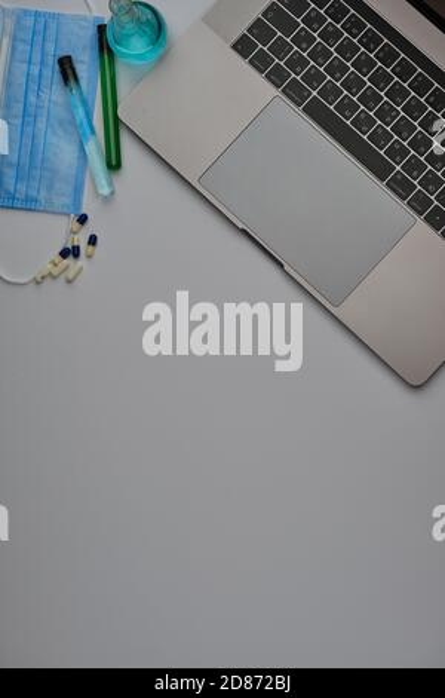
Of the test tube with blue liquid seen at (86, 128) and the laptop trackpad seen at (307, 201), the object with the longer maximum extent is the laptop trackpad.
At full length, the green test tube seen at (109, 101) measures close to 12.5 cm.
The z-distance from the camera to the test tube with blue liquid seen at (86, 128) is 105.2 cm.
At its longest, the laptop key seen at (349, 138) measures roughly 9.2 cm.
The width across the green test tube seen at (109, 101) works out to 1.2 cm.
